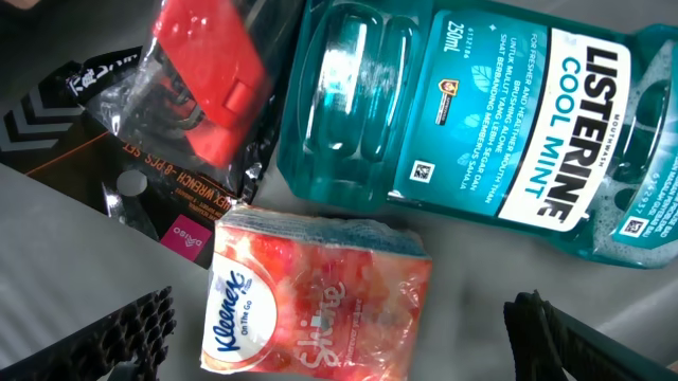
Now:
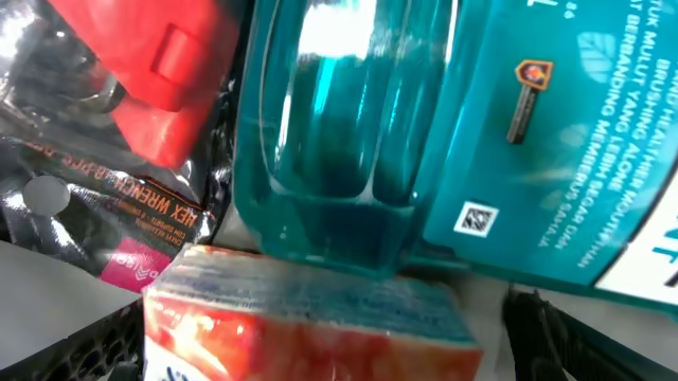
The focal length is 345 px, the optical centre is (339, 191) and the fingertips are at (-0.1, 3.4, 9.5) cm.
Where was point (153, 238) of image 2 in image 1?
[200, 217]
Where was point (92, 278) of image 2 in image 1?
[157, 243]
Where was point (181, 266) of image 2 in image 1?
[234, 214]
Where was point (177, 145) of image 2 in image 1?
[227, 152]
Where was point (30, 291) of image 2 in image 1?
[113, 251]
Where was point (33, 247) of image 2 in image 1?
[120, 218]
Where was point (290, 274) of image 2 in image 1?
[304, 222]
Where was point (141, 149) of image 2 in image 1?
[202, 154]
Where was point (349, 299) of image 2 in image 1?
[347, 235]
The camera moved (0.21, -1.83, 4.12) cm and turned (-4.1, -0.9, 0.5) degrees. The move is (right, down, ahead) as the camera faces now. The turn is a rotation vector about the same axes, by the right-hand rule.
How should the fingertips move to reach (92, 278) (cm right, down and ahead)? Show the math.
Same point in image 1: (157, 243)
Lens distortion: small
With the camera's turn undone = (157, 243) rotated by (4.1, 0.9, -0.5) degrees = (166, 219)
Parallax in x = 166 - 92 = 74 px
Pixels from centre = 166 - 339 = -173 px
Depth = (focal length × move right - pixels from centre × move ahead) / parallax = (345 × 0.21 - (-173) × 4.12) / 74 = (72.45 - (-712.76)) / 74 = 785.21 / 74 = 10.6 cm
Right of the camera = (x - centre x) × depth / focal length = (92 - 339) × 10.6 / 345 = -7.6 cm
Down from the camera = (y - centre y) × depth / focal length = (278 - 191) × 10.6 / 345 = 2.7 cm
Offset = (right, down, depth) - fingertips = (-7.6, 2.7, 10.6) - (-0.1, 3.4, 9.5) = (-7.5, -0.7, 1.1) cm
Between the fingers? no
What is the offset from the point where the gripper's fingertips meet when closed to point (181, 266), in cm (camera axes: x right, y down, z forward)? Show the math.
Same point in image 1: (234, 214)
Lens distortion: small
With the camera's turn undone = (234, 214) rotated by (4.1, 0.9, -0.5) degrees = (240, 190)
Parallax in y = 190 - 266 = -76 px
Pixels from centre = 190 - 191 = -1 px
Depth = (focal length × move down - pixels from centre × move ahead) / parallax = (345 × (-1.83) - (-1) × 4.12) / (-76) = (-631.35 - (-4.12)) / (-76) = -627.23 / (-76) = 8.3 cm
Right of the camera = (x - centre x) × depth / focal length = (181 - 339) × 8.3 / 345 = -3.8 cm
Down from the camera = (y - centre y) × depth / focal length = (266 - 191) × 8.3 / 345 = 1.8 cm
Offset = (right, down, depth) - fingertips = (-3.8, 1.8, 8.3) - (-0.1, 3.4, 9.5) = (-3.7, -1.6, -1.2) cm
Between the fingers? no
